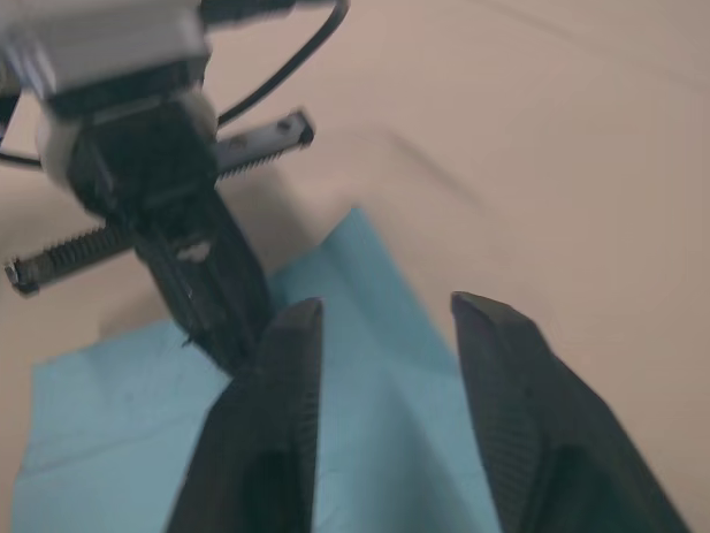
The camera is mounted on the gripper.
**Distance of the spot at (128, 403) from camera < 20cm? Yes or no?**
Yes

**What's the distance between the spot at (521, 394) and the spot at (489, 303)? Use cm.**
2.6cm

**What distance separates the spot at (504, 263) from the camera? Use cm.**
18.6cm

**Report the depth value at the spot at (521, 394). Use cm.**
6.5cm

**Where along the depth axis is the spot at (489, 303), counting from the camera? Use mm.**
89mm

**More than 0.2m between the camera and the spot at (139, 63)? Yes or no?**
No

